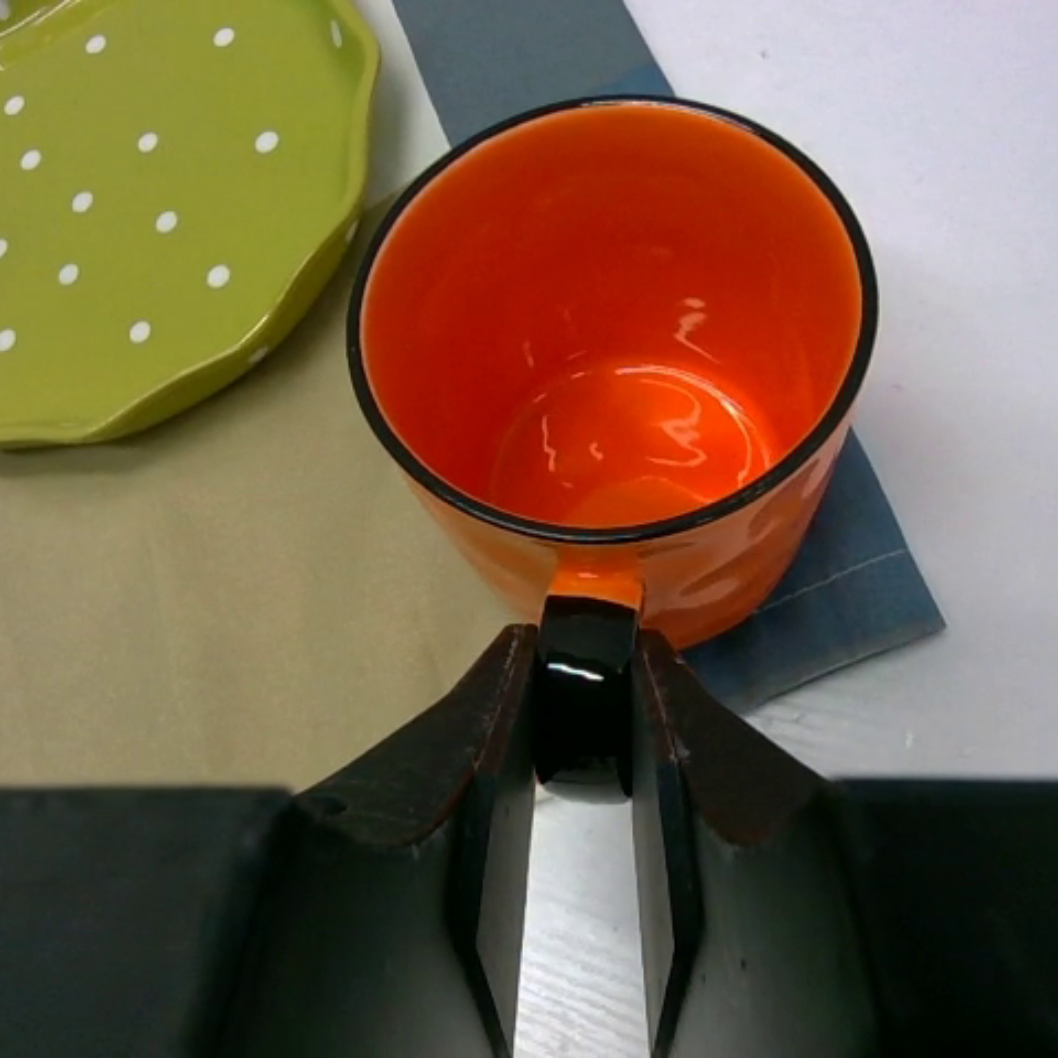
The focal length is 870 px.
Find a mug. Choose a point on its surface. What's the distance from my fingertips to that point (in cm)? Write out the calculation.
Where the fingertips would meet: at (581, 647), depth ≈ 14.9 cm
Mug: at (616, 307), depth ≈ 18.7 cm
Forward = object depth - fingertip depth = 18.7 - 14.9 = 3.8 cm
Right of the fingertips ≈ 0.8 cm
Down from the fingertips ≈ -6.8 cm
Straight-line distance = √(forward² + right² + down²) = √(3.8² + 0.8² + (-6.8)²) = 7.8 cm
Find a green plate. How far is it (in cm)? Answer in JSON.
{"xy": [126, 177], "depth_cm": 27.4}
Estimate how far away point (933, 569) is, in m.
0.206
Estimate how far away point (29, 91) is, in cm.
29.2
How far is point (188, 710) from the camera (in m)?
0.226
